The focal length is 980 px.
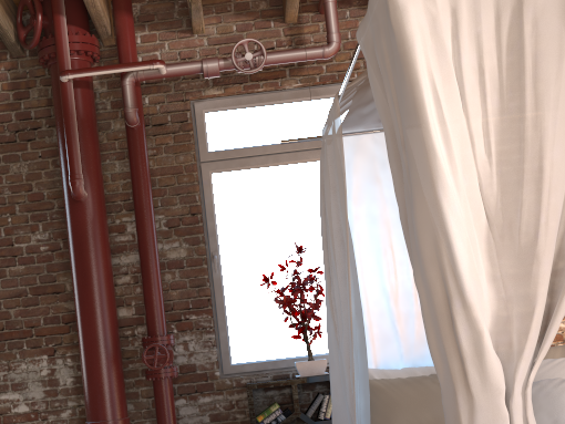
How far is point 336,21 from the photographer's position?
19.7 feet

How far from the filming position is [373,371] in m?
4.86

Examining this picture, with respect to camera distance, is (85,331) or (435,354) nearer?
(435,354)

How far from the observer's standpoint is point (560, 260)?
280cm

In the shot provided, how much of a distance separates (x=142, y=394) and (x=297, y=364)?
1023 mm

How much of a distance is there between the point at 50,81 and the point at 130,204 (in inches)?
37.3

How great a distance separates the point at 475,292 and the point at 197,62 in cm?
362

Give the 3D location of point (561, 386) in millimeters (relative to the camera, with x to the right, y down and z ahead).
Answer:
(1271, 800, 4478)

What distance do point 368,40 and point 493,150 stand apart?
0.67 m

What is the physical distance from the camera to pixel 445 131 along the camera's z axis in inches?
107

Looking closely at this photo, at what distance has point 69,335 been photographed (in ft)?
20.0

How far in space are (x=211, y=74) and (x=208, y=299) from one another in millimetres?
1388

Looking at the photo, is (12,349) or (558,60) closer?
(558,60)

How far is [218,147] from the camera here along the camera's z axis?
6383mm

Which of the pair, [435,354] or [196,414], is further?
[196,414]

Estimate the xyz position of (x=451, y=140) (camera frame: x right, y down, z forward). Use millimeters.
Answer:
(456, -192, 2724)

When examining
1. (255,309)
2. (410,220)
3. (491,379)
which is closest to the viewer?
(491,379)

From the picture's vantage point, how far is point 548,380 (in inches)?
179

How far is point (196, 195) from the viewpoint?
6.25m

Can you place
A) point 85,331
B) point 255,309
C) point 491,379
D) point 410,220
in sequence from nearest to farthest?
point 491,379
point 410,220
point 85,331
point 255,309

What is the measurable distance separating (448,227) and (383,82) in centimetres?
57

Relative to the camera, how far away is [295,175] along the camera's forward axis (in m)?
6.38

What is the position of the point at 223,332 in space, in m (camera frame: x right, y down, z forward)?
(-0.38, 0.77, 6.21)
